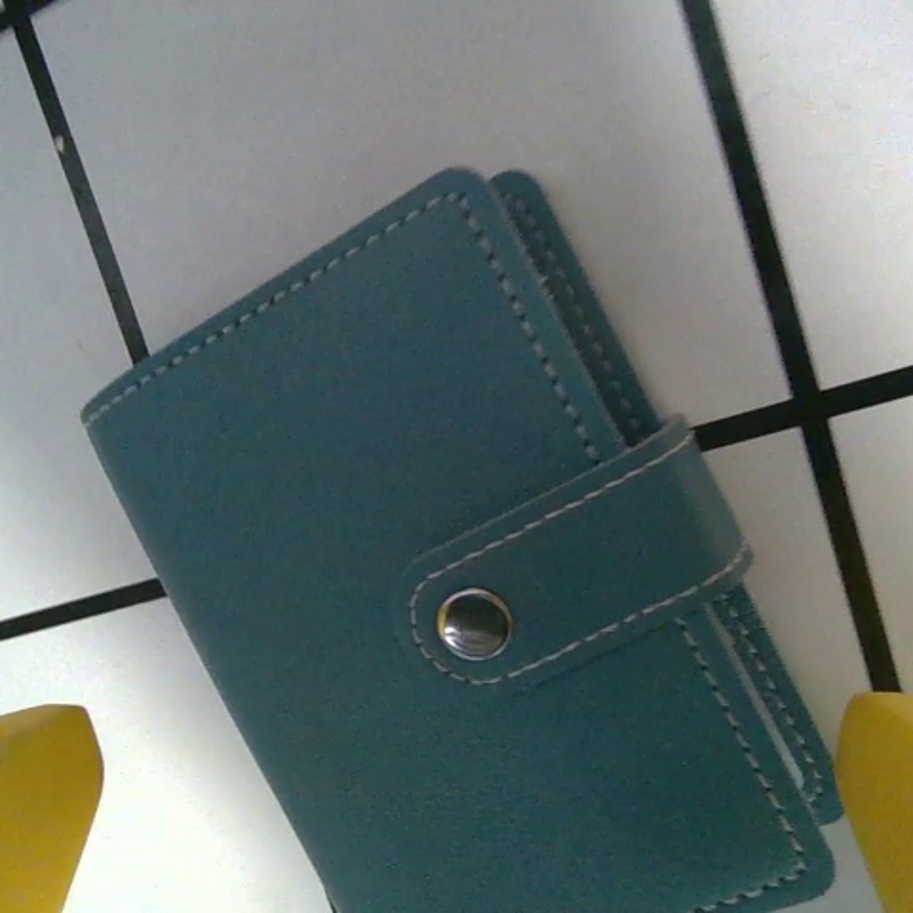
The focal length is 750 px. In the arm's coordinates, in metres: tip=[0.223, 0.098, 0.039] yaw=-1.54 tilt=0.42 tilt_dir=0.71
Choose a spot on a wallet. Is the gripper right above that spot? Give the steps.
Wallet: pixel (409, 571)
Going straight down, the gripper lands at: (485, 699)
Gap right in the picture ≈ -0.009 m
Gap up in the picture ≈ 0.018 m
Picture right, in the arm's axes = (cos(yaw), sin(yaw)) = (cos(-1.54), sin(-1.54)) = (0.031, -1.000)
Picture up, in the arm's axes = (-sin(yaw), cos(yaw)) = (1.000, 0.031)
Move = gap right · picture right + gap up · picture up = -0.009 · (0.031, -1.000) + 0.018 · (1.000, 0.031) = (0.018, 0.010) m
New position = tip + move = (0.223, 0.098) + (0.018, 0.010) = (0.241, 0.108) m
Length of the move = √(0.018² + 0.010²) = 0.021 m
Lined up (within 0.02 m)? 0.021 ≥ 0.02, so no
